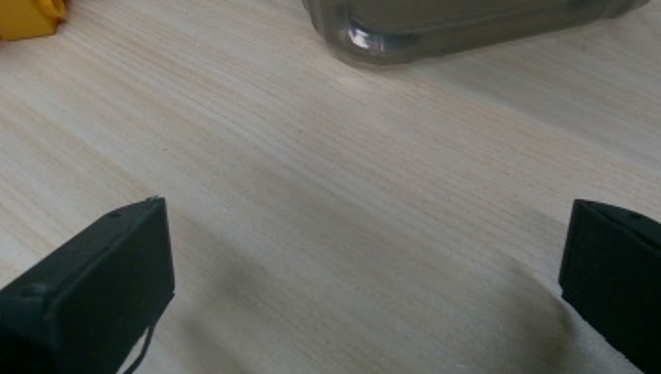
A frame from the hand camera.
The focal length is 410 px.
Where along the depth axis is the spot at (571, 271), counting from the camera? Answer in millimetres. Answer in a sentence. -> The camera is separated from the spot at (571, 271) by 81 millimetres.
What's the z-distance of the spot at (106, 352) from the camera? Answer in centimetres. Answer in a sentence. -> Along the camera's viewing axis, the spot at (106, 352) is 6.2 centimetres out.
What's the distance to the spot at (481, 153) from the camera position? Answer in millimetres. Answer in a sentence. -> The z-distance from the camera to the spot at (481, 153) is 122 millimetres.
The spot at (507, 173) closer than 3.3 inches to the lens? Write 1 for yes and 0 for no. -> 0
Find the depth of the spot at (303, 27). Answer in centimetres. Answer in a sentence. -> The range from the camera to the spot at (303, 27) is 15.2 centimetres.
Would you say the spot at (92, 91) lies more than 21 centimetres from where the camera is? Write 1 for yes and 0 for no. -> 0
